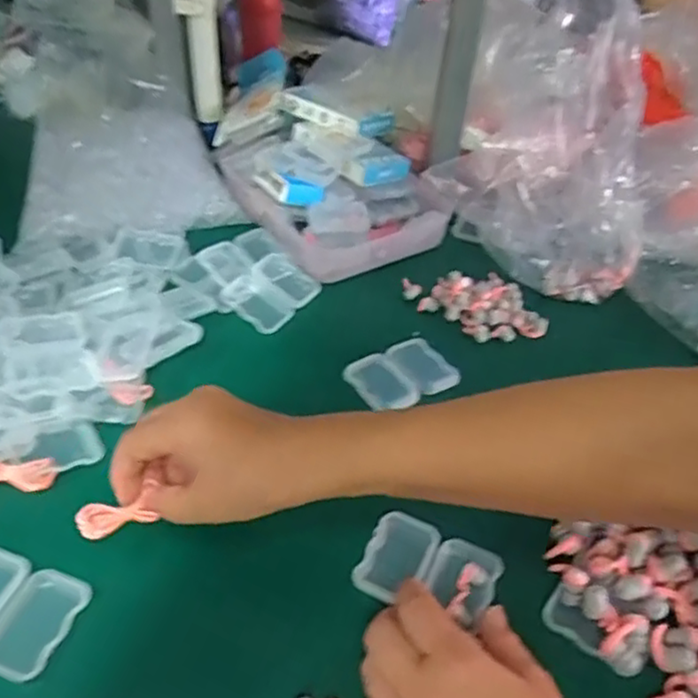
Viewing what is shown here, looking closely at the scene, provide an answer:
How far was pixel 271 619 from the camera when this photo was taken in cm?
39.7

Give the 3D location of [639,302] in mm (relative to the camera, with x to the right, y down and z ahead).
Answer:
(261, -42, 621)

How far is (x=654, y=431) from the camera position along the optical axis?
0.986 feet

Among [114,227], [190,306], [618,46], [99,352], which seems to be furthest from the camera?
[618,46]

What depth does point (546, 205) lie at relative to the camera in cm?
65.5

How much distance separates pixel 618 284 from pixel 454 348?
18.0 centimetres

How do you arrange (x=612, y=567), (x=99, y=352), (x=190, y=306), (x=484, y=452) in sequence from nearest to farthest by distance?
(x=484, y=452)
(x=612, y=567)
(x=99, y=352)
(x=190, y=306)

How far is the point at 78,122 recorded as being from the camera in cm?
71.4

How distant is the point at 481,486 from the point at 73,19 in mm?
734

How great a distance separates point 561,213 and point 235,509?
0.450 m

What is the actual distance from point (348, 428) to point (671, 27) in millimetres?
722

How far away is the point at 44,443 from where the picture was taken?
1.518 ft

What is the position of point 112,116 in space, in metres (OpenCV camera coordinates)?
(-0.244, -0.240, 0.711)

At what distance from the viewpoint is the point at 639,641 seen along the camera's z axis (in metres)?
0.379

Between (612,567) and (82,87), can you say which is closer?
(612,567)

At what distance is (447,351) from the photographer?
1.847 feet

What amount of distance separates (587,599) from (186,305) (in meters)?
0.364

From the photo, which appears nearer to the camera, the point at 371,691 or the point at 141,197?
the point at 371,691

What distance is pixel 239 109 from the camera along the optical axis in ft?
2.476

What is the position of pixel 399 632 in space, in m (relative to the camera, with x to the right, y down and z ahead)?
(0.025, 0.142, 0.346)

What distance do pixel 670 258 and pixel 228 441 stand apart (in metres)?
0.502

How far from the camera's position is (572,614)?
15.72 inches

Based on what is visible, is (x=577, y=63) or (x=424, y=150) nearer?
(x=577, y=63)
